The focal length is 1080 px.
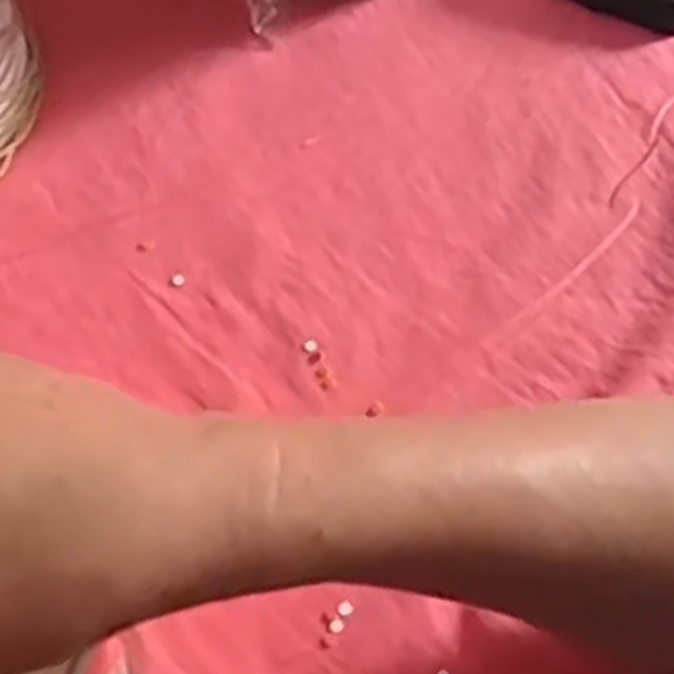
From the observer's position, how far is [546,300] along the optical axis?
0.500 metres

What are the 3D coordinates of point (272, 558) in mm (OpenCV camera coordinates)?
(-15, 53, 260)

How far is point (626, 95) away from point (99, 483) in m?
0.420

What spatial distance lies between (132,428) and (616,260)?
0.322m

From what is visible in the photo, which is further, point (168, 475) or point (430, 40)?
point (430, 40)

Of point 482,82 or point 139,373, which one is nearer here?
point 139,373

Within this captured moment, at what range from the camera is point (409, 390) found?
47.8 centimetres

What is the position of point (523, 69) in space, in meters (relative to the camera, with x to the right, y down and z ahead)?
(0.100, -0.143, 0.575)

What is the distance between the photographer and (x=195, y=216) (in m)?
0.532

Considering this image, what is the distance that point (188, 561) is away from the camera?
25.0cm

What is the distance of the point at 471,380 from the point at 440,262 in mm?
67

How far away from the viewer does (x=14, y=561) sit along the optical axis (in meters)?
0.234

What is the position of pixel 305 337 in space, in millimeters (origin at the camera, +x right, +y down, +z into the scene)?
(-14, 0, 492)

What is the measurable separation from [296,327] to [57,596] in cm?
26.8

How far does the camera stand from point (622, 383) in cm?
48.1

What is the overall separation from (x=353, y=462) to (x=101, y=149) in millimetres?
328

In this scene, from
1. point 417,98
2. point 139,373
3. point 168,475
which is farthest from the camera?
point 417,98

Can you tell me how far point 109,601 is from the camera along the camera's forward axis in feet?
0.801

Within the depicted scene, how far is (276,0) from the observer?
59.3 centimetres

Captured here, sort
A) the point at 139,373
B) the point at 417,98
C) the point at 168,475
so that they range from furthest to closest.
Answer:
1. the point at 417,98
2. the point at 139,373
3. the point at 168,475

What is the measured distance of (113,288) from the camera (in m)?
0.510

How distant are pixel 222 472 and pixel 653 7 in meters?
0.456
